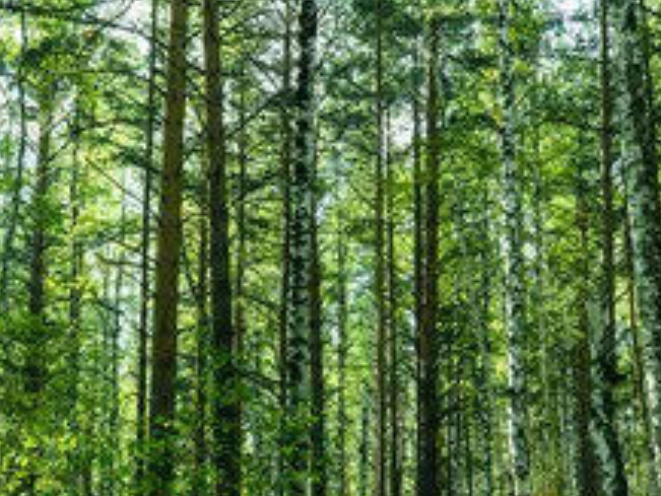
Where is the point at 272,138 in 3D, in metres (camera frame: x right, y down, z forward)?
(-1.19, -2.22, 20.91)

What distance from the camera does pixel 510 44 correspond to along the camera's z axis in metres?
12.3

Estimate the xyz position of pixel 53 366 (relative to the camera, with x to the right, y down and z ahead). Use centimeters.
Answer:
(-325, 141, 1156)

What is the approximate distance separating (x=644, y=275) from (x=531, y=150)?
469 inches

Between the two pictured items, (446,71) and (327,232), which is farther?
(327,232)

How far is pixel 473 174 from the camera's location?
72.5ft

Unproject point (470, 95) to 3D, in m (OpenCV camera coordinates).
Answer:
(3.03, -3.23, 21.86)

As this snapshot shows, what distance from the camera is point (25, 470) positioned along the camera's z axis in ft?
33.2

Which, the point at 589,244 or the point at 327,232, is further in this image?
the point at 327,232

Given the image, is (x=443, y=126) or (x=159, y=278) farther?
(x=443, y=126)

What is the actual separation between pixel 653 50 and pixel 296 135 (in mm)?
8234

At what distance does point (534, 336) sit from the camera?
2370 centimetres

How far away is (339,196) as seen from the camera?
27.2 m

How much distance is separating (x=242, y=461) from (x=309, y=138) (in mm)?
3722

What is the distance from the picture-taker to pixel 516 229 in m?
12.8

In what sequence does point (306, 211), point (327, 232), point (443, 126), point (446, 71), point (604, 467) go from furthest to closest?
point (327, 232) > point (446, 71) > point (443, 126) > point (306, 211) > point (604, 467)

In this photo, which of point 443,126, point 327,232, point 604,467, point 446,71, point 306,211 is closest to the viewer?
point 604,467

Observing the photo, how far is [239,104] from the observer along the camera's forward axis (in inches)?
812

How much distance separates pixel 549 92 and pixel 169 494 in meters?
15.1

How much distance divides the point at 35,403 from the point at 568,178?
509 inches

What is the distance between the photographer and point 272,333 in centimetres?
2949

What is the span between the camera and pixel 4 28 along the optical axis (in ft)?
55.6

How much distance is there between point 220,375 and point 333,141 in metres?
13.9
